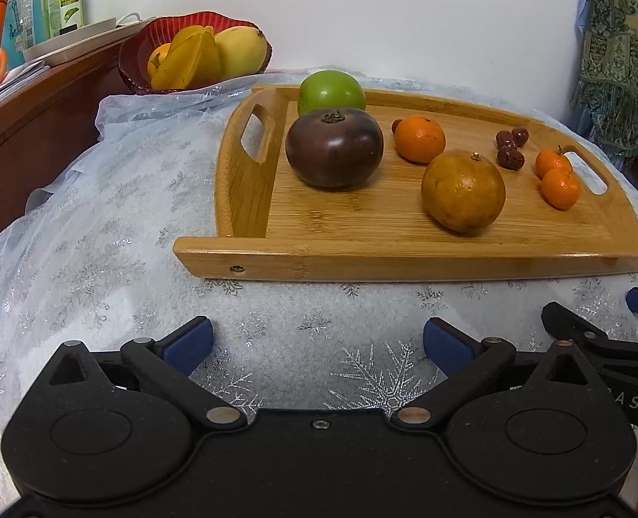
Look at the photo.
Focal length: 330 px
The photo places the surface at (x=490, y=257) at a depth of 15.9 centimeters.
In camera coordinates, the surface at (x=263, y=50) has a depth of 35.1 centimeters.
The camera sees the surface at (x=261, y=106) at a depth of 26.4 centimeters.
